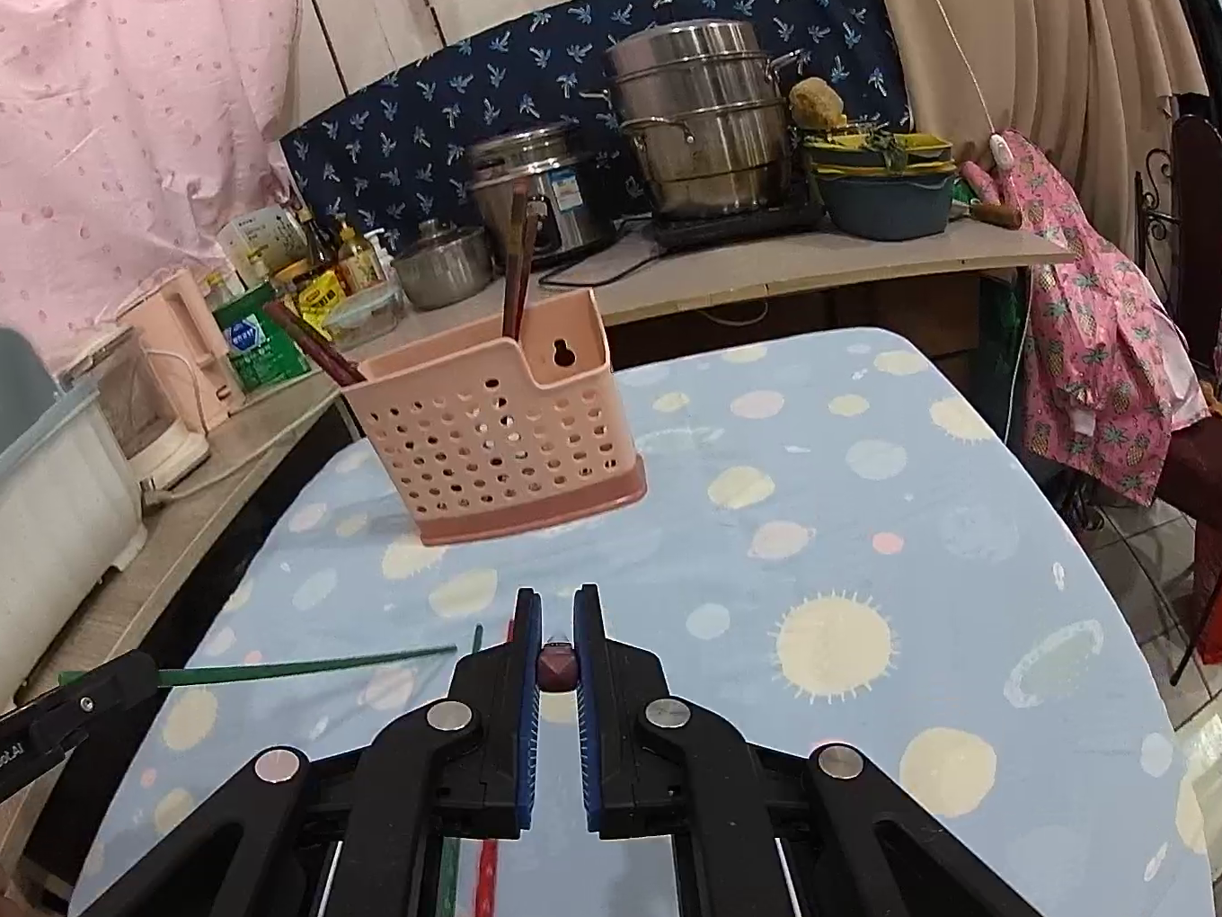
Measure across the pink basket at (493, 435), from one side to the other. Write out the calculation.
True span ≈ 16.1 cm
Edges: (463, 327), (524, 530)
Span in the image = √((524 − 463)² + (530 − 327)²) = 212 px
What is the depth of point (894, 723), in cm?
20.6
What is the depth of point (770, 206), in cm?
78.3
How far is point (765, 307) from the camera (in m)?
0.711
